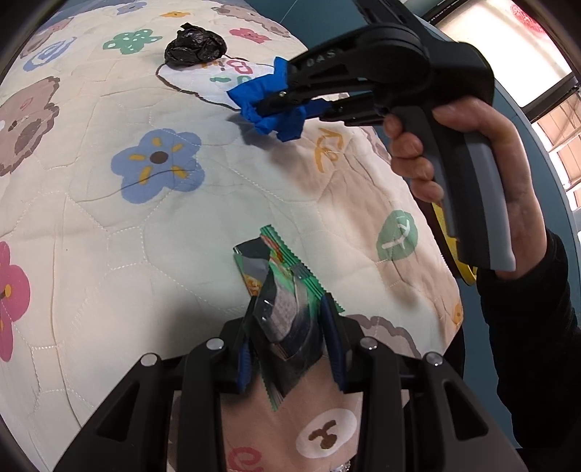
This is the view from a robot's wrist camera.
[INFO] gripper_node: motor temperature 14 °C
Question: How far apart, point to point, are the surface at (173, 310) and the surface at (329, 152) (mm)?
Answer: 218 millimetres

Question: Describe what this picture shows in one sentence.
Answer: A hand holds a black gripper gripping a crumpled blue item above a quilted, flower-patterned cloth, with a shiny crumpled wrapper near the camera's own gripper and a dark crumpled item farther back.

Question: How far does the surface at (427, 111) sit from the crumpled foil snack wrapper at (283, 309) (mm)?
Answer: 142 millimetres

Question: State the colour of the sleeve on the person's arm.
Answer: Black

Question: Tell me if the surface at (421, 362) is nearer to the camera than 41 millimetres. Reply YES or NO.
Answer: NO

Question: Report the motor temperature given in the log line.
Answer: 14 °C

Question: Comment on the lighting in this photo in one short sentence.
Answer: The scene is fairly evenly lit, with a bright area in the upper right corner.

